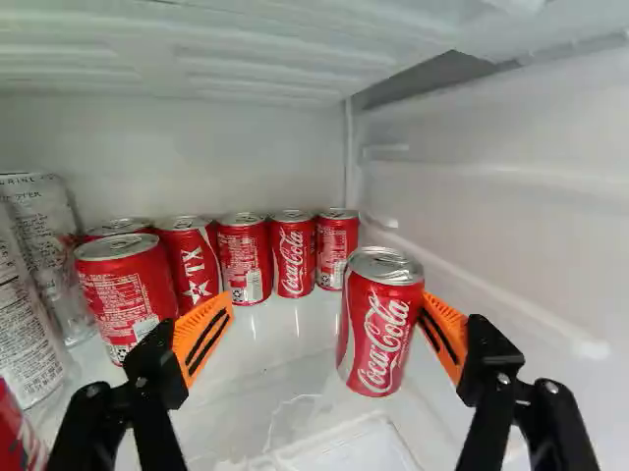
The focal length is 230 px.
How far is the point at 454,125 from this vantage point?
0.188m

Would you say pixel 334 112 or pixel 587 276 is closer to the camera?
pixel 587 276

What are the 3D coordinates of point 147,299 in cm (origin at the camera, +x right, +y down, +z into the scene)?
(-14.0, 4.4, 18.6)

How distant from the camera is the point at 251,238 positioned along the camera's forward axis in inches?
10.29

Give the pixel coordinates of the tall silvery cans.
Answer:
[25,333]

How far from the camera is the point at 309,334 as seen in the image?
14.15 inches

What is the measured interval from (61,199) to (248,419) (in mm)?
326

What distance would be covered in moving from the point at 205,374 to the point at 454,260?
344mm

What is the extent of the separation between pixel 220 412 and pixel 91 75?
38.4 cm

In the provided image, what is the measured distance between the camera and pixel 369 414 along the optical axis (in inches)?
13.26

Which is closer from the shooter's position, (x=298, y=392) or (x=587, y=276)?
(x=587, y=276)

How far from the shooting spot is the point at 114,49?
12.0 cm

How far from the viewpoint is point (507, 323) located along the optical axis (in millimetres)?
168

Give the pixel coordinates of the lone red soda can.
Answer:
(378, 330)

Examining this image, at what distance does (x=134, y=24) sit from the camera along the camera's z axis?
0.318 feet

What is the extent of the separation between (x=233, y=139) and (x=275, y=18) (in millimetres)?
193

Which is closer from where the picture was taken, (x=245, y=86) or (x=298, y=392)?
(x=245, y=86)

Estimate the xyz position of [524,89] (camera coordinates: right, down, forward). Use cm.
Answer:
(12.4, -9.6, 14.1)

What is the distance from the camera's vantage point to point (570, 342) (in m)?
0.135
